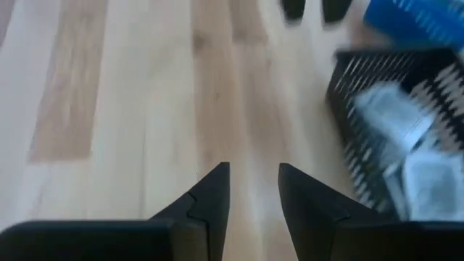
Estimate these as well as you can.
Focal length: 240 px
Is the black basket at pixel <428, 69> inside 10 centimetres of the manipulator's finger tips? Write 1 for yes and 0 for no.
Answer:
0
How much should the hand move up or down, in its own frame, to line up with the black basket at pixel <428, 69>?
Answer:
3.3 centimetres up
